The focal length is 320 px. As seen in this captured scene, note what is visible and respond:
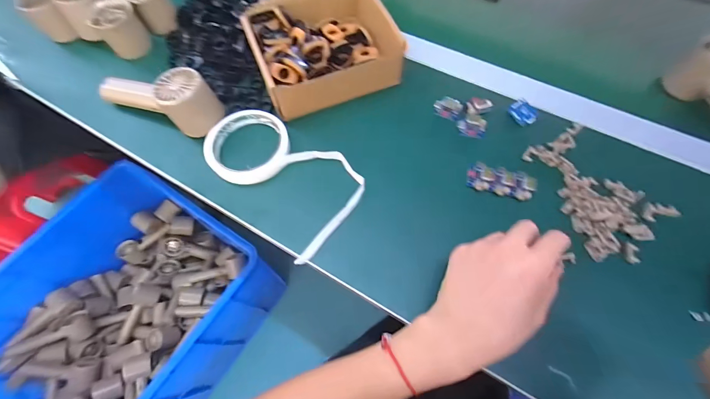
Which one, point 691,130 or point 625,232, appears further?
point 691,130

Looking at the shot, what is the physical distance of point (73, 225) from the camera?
2.767 feet

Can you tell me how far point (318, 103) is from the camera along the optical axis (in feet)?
1.291

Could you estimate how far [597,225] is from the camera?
12.36 inches

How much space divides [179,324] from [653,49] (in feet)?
3.724

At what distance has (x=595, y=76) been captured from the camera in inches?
24.78

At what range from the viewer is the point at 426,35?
1232 millimetres

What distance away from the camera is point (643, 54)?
0.509 m

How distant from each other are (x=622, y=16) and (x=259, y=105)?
0.676 meters

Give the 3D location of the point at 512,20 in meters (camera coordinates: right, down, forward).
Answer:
(0.457, -0.519, 0.914)

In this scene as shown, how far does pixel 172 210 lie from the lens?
37.65 inches

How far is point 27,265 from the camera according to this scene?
2.500 feet

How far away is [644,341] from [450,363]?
273 mm

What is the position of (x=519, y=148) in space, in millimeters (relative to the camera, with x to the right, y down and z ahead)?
(187, -57, 357)

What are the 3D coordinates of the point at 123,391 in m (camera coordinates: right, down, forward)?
(-0.545, 0.453, 0.742)

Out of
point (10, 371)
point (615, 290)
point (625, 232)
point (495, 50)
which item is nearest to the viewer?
point (625, 232)

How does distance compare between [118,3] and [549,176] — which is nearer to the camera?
[549,176]

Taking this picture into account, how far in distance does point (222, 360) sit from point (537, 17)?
1276mm

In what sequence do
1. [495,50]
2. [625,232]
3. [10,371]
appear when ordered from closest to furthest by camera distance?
[625,232] < [10,371] < [495,50]

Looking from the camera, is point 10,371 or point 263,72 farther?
point 10,371

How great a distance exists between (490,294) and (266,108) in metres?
0.325

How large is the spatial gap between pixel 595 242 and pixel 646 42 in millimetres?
429

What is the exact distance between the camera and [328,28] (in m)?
0.426
